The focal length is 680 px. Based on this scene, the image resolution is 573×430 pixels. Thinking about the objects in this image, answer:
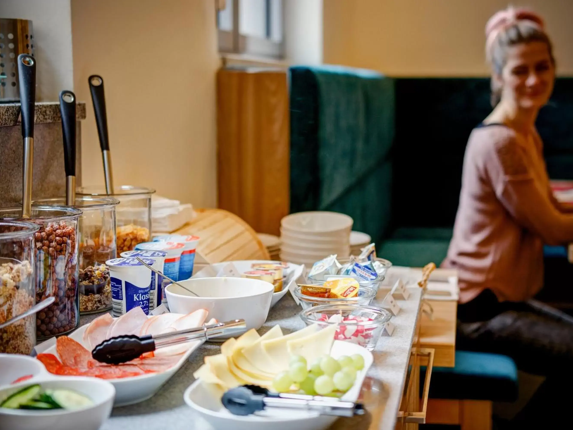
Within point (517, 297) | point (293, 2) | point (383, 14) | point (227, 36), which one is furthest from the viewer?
point (383, 14)

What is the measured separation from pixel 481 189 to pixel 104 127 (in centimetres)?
135

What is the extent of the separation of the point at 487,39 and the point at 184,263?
1.76 m

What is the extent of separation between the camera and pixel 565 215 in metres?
2.28

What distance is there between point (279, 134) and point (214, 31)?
0.42 metres

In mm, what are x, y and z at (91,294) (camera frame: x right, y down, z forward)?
(-333, 137, 1160)

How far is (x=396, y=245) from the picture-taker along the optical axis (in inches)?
131

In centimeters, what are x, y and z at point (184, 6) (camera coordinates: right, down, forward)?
(-31, -63, 203)

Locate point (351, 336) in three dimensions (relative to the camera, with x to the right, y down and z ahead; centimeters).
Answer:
(9, 17, 97)

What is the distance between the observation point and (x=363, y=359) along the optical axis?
2.69 feet

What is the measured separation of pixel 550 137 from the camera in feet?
13.0

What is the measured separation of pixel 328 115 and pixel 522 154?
66 cm

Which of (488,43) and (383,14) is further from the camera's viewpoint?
(383,14)

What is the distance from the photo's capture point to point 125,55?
5.52 feet

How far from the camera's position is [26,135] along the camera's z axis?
112cm

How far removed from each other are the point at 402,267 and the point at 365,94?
1.30 m

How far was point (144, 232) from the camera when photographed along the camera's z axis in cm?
134

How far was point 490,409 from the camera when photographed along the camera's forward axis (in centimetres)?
184

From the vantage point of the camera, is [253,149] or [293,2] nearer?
[253,149]

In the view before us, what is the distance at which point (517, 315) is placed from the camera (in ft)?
6.89

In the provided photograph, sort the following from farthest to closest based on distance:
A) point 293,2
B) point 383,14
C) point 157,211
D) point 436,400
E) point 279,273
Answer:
point 383,14 > point 293,2 > point 436,400 > point 157,211 > point 279,273

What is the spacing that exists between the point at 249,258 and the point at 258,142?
773mm

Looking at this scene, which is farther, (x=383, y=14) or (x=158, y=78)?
(x=383, y=14)
